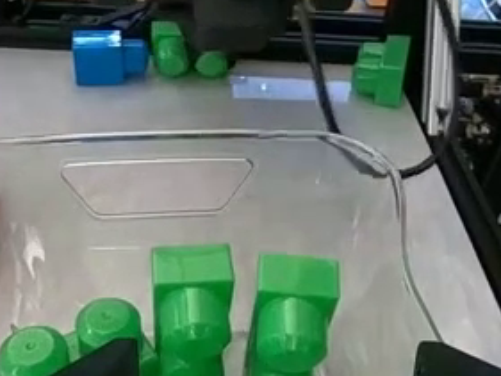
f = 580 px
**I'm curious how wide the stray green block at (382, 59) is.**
3.7 cm.

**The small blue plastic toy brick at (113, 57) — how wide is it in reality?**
4.0 cm.

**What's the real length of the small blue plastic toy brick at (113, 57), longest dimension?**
5.7 cm.

